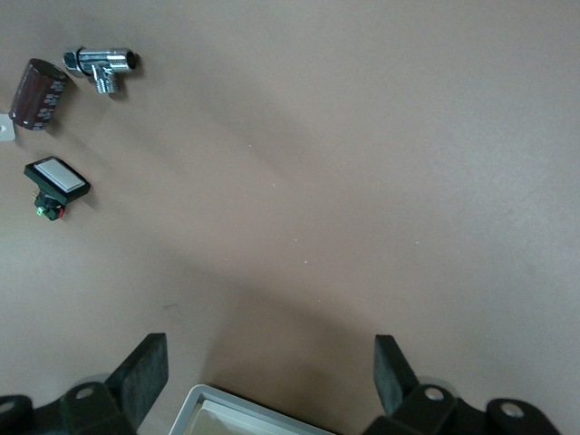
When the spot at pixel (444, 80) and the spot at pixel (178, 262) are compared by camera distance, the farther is the spot at pixel (178, 262).
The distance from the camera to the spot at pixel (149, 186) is 360 millimeters.
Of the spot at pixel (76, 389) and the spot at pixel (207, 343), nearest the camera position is the spot at pixel (76, 389).
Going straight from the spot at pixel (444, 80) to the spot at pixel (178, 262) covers 314 millimeters.
